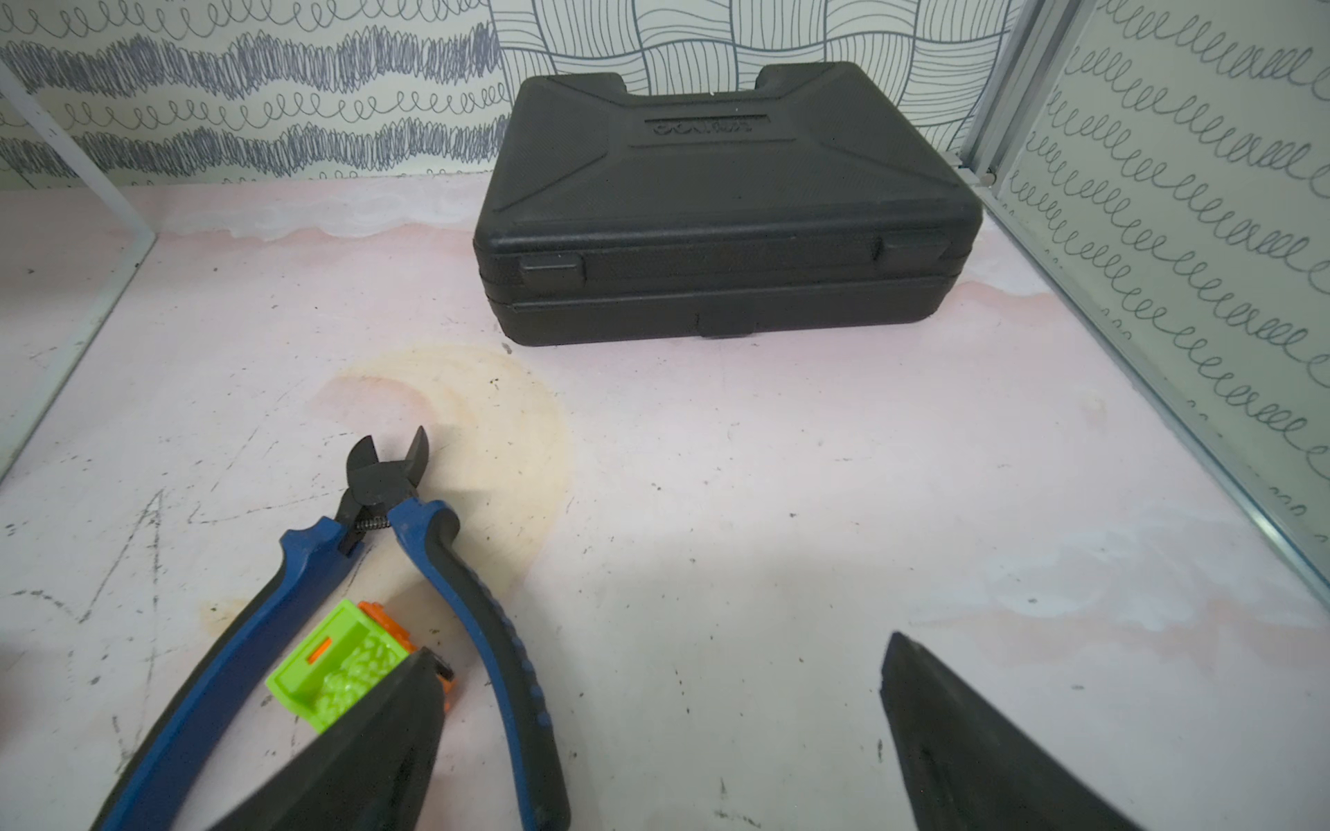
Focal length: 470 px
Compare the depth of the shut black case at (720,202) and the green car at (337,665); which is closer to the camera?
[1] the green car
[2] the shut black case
1

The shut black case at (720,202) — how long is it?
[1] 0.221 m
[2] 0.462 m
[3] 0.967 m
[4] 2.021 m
1

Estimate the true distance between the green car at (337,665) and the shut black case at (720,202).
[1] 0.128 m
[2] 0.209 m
2

